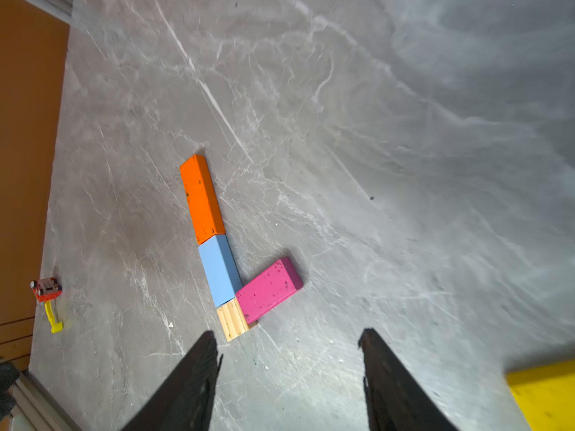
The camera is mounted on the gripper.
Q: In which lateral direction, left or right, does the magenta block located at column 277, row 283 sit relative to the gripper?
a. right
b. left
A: b
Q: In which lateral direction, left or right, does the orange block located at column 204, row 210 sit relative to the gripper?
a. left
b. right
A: a
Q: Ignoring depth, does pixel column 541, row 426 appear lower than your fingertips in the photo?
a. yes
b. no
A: a
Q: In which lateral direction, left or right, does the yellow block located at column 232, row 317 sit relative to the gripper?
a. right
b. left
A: b
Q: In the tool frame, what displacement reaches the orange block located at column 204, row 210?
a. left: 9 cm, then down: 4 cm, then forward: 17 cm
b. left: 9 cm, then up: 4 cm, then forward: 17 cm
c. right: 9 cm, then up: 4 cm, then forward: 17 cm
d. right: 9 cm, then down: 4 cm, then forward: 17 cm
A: a
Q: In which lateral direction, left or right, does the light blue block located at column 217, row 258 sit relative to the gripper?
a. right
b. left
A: b
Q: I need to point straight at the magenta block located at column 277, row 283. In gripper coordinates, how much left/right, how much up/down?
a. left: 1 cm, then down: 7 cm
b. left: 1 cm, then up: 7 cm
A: a
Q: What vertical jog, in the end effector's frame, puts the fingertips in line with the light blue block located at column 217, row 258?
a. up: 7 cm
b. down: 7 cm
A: b
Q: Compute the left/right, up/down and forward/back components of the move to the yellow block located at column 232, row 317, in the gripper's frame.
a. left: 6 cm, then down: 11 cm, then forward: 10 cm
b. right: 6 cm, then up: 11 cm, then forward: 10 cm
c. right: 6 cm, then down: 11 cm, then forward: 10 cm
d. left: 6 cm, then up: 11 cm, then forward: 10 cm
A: a
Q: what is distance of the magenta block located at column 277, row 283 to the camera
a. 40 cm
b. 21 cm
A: b
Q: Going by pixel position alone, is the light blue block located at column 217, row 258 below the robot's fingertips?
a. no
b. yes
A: a
